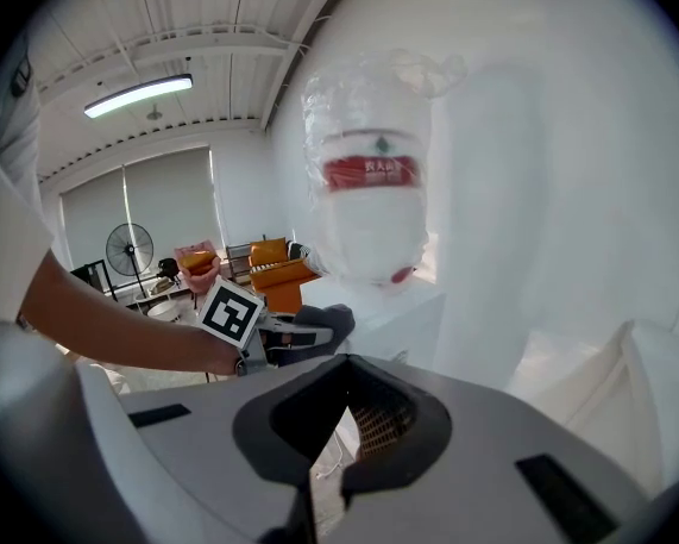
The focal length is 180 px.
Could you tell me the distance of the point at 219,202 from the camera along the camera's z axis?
105.50 inches

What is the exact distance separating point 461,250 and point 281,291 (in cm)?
116.7

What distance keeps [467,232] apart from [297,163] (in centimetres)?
189.3

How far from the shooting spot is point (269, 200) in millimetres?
2989

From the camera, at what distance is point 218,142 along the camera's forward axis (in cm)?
237.1

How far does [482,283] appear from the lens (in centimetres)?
50.2

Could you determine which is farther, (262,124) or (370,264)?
(262,124)

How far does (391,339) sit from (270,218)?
10.669 ft

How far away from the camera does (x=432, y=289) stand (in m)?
0.384

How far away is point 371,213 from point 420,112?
0.217 meters

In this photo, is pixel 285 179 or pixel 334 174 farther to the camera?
pixel 285 179

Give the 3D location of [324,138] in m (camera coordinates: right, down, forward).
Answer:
(-0.030, -0.233, 0.270)

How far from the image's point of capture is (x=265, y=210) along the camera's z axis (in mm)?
3009

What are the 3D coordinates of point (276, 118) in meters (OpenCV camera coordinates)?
(-0.995, -2.311, 2.150)

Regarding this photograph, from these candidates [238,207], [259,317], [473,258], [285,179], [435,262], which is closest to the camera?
[259,317]

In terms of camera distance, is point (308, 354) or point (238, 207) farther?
point (238, 207)

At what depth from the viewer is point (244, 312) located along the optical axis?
206mm

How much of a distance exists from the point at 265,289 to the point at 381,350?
111.3 cm

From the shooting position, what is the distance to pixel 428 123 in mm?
258

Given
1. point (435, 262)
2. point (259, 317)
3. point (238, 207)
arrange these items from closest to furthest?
point (259, 317) < point (435, 262) < point (238, 207)

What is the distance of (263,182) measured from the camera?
2866 mm

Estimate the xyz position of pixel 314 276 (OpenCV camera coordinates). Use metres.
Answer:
(-0.201, 0.039, 1.439)

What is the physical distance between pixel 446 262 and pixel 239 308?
0.669 metres
